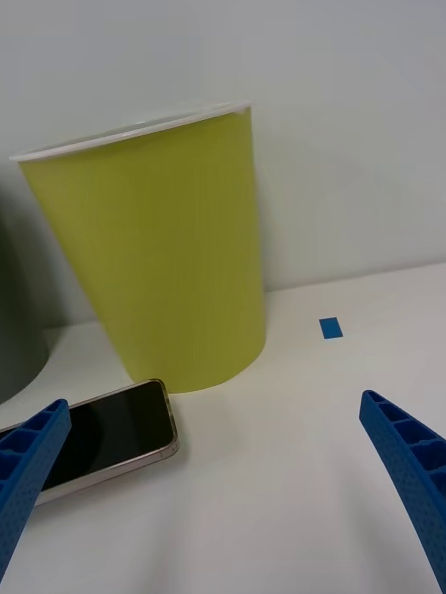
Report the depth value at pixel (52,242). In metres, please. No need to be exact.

About 0.48 m.

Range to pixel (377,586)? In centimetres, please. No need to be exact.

20 cm from the camera.

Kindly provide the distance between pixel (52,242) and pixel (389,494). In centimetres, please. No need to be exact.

Close to 44 cm.

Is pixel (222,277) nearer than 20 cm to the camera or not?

nope

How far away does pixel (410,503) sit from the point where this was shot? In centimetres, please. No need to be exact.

11 cm or so.

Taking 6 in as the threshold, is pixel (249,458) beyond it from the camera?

yep

